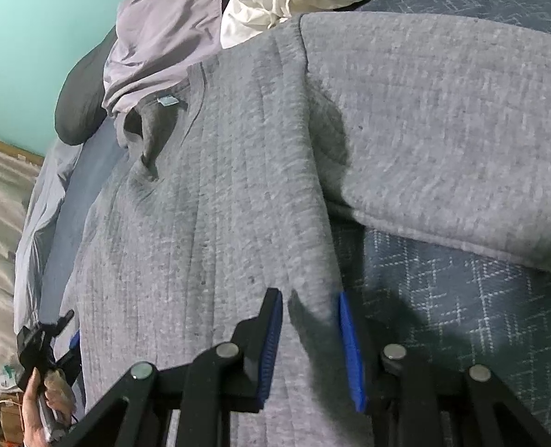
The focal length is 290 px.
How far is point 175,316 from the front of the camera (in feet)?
0.616

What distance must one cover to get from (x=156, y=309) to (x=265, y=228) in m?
0.121

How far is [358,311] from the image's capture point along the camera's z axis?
0.098 meters

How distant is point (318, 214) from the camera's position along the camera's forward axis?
133 mm

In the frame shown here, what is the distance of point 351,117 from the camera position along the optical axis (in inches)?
5.63

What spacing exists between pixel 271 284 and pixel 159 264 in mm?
117

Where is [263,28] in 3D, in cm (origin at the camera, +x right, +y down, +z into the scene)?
(-1.9, -21.1, 25.8)

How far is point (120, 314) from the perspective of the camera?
243 mm

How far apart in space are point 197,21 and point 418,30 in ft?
1.121

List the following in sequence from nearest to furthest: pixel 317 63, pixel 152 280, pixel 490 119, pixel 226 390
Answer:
1. pixel 226 390
2. pixel 490 119
3. pixel 317 63
4. pixel 152 280

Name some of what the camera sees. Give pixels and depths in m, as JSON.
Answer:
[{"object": "grey sweater", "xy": [228, 231], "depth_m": 0.182}, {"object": "blue bed", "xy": [519, 347], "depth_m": 0.073}]

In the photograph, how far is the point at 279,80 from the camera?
186mm

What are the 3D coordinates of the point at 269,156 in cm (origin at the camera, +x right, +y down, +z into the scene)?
(-0.4, -4.0, 16.8)

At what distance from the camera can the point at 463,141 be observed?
9.6 centimetres

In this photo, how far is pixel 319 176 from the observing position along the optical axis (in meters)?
0.149

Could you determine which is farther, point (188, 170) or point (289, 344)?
point (188, 170)

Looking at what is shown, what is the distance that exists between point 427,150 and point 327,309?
8.2 cm

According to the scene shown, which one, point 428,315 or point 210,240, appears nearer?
point 428,315
